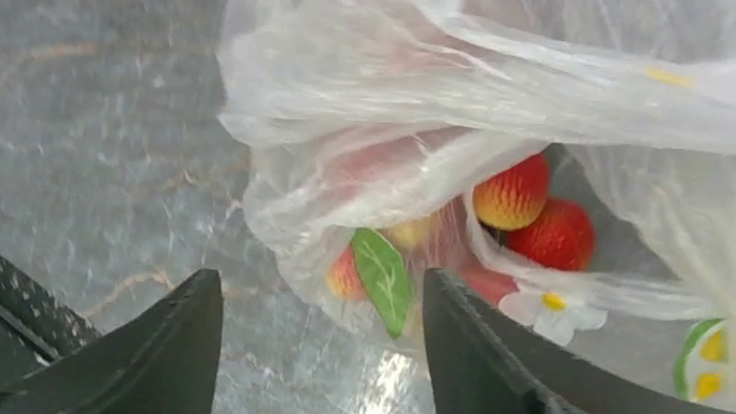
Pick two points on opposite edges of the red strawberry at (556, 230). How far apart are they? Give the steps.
Actual size ~ 3.1 cm
Endpoints: (540, 264), (571, 202)
Size in pixels = sqrt((571 - 540)**2 + (264 - 202)**2) = 69 px
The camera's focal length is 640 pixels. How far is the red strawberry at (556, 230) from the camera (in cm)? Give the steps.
Depth = focal length * actual size / size in pixels = 640 * 3.1 / 69 = 28.8 cm
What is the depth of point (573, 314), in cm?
26.1
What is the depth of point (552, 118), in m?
0.155
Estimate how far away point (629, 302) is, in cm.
26.8
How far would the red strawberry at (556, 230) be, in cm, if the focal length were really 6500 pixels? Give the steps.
Depth = focal length * actual size / size in pixels = 6500 * 3.1 / 69 = 292.0 cm
